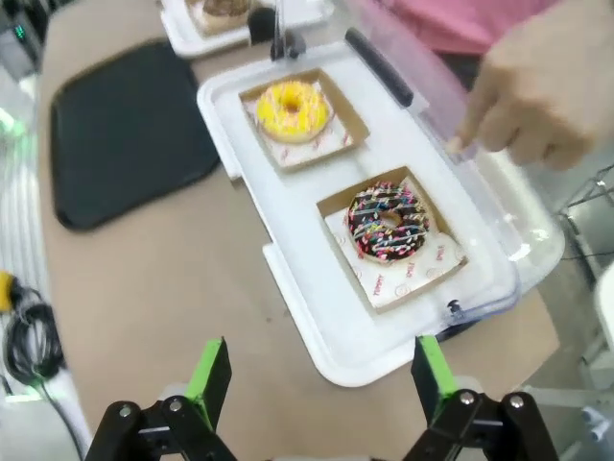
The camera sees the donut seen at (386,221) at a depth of 37 cm.
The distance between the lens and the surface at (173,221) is 40 cm.
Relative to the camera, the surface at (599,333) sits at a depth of 113 cm.
